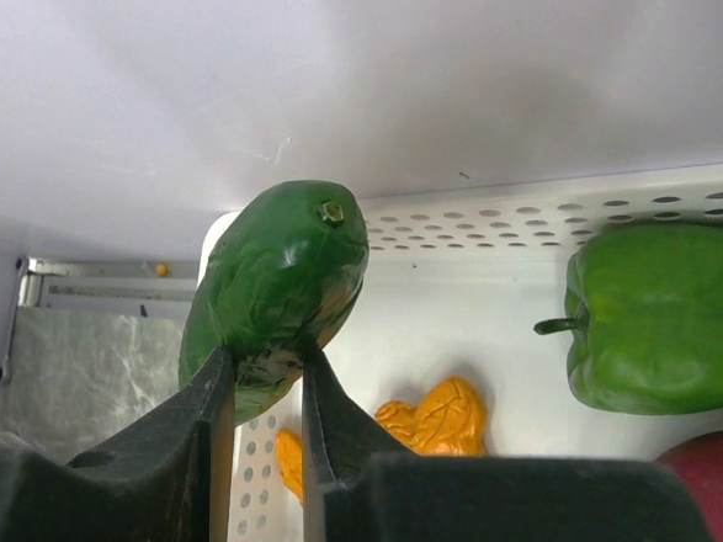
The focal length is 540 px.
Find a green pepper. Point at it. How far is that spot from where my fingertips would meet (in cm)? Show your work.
Where the fingertips would meet: pixel (271, 360), depth ≈ 14.9 cm
Green pepper: pixel (686, 292), depth ≈ 17.6 cm
Ahead = object depth - fingertip depth = 17.6 - 14.9 = 2.7 cm
Right of the fingertips ≈ 13.7 cm
Down from the fingertips ≈ -1.9 cm
Distance = sqrt(ahead^2 + right^2 + down^2) = sqrt(2.7^2 + 13.7^2 + (-1.9)^2) = 14.1 cm
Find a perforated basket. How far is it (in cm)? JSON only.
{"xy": [476, 245], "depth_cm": 26.1}
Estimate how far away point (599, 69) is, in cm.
12.3
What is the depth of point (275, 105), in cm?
15.8
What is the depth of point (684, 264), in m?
0.179
